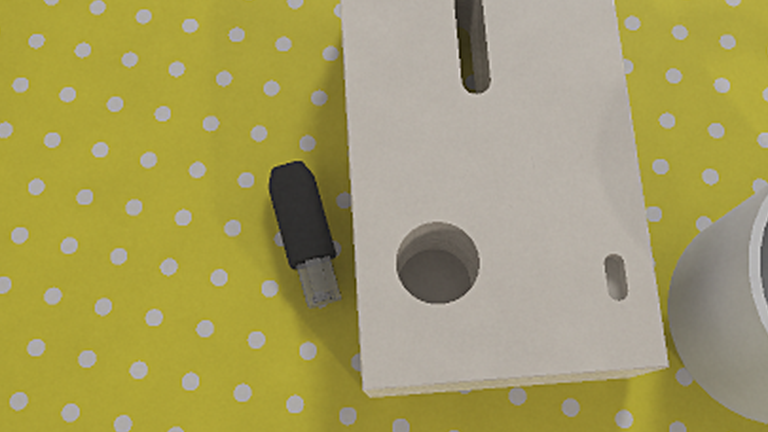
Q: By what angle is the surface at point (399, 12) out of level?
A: Approx. 0°
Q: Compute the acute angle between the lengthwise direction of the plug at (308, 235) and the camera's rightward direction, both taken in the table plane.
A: Approx. 74°
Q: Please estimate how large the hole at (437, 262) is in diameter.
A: Approx. 1.0 inches
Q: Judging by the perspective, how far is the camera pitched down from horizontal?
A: Approx. 76°
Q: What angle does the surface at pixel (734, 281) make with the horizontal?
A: Approx. 90°
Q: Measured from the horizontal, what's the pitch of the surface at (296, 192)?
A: Approx. 1°
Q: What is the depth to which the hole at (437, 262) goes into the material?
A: Approx. 1.6 inches
